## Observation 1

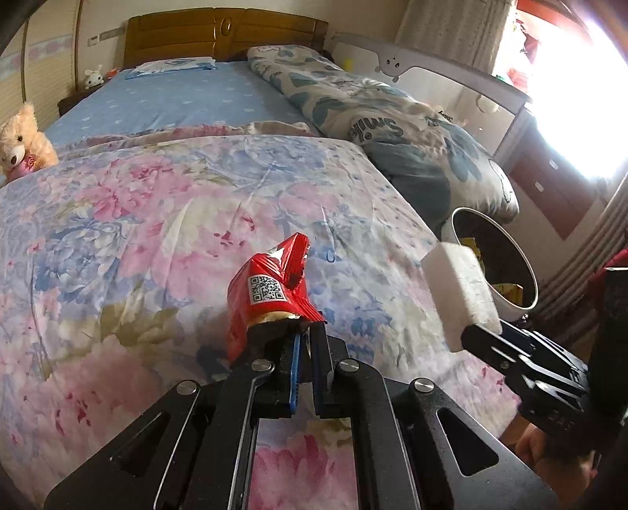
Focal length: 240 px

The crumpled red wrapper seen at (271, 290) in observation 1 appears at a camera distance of 107 mm.
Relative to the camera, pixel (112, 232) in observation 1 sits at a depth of 184 mm.
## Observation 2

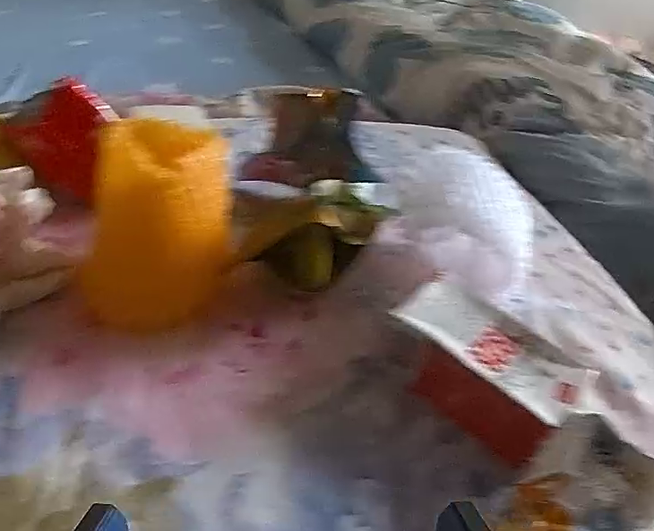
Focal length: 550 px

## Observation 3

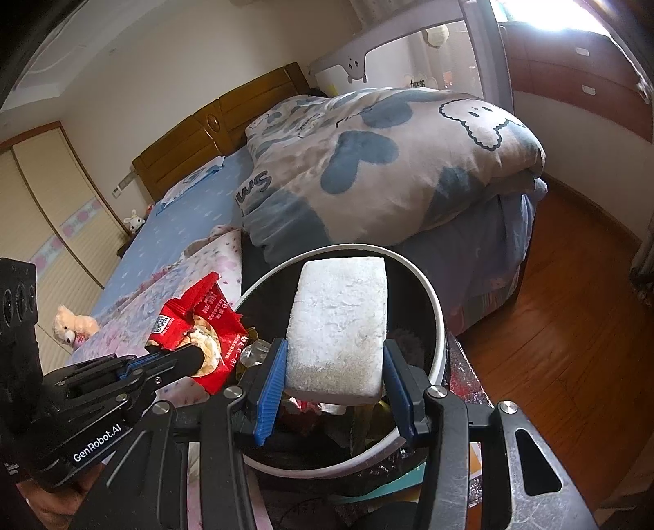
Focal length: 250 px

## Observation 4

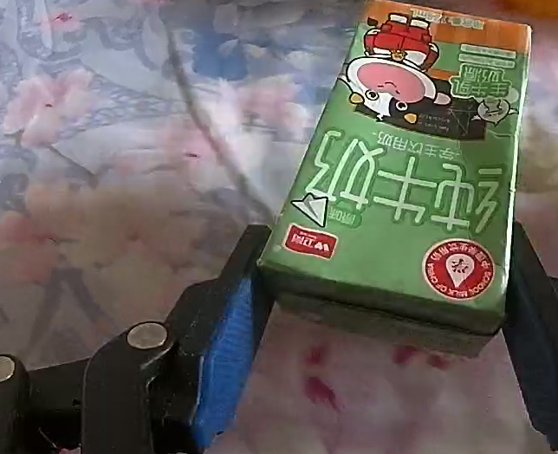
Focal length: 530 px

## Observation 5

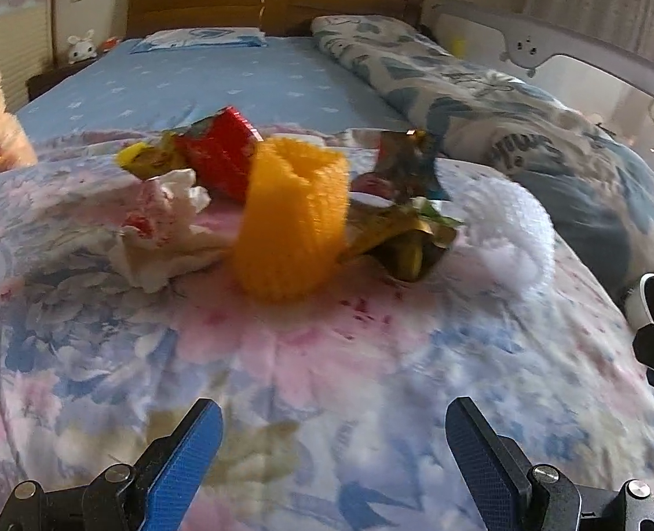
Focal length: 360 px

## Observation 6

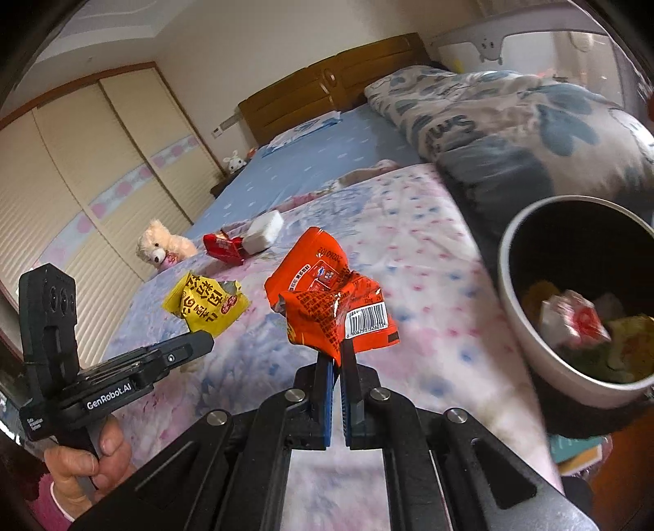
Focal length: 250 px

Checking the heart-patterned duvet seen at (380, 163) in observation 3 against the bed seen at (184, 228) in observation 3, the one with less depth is the heart-patterned duvet.
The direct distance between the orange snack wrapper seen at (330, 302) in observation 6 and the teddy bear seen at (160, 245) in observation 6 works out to 702 mm.
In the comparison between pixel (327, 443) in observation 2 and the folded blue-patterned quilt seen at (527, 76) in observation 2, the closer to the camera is pixel (327, 443) in observation 2.
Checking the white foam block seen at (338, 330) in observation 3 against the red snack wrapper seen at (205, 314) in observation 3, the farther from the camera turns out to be the red snack wrapper.
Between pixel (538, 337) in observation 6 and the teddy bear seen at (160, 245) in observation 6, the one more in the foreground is pixel (538, 337) in observation 6.
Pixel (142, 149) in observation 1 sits 288 mm from the camera.
